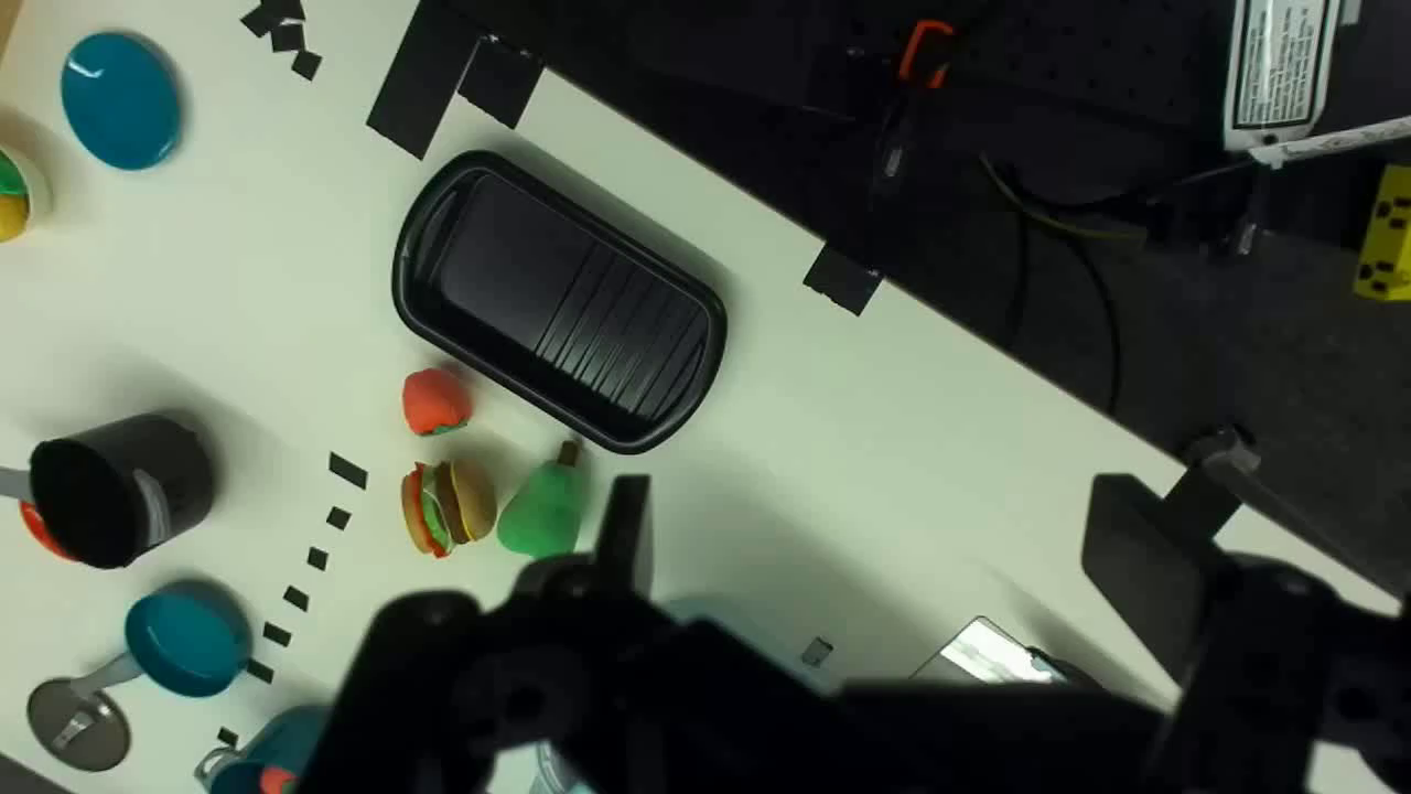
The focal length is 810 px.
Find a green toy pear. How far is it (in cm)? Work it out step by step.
Pixel: (541, 516)
Edge pixels: (518, 491), (582, 507)
Apparent size = √((582 - 518)² + (507 - 491)²) = 66 px
Real size ≈ 5.3 cm
Distance from the camera = focal length × real size / apparent size = 810 × 5.3 / 66 = 65.0 cm
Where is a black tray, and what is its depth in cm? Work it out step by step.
Pixel: (531, 290)
Edge pixels: (408, 214), (704, 396)
Apparent size = √((704 - 408)² + (396 - 214)²) = 347 px
Real size ≈ 26.7 cm
Distance from the camera = focal length × real size / apparent size = 810 × 26.7 / 347 = 62.3 cm
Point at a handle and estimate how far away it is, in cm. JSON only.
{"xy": [119, 671], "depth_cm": 80.9}
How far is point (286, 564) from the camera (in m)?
0.771
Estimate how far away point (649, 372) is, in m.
0.647
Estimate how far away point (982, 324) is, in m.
1.413
